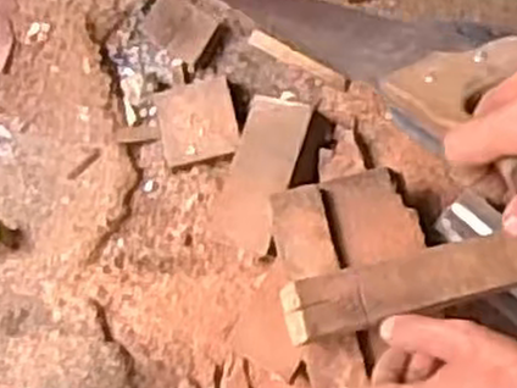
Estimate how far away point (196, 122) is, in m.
0.737
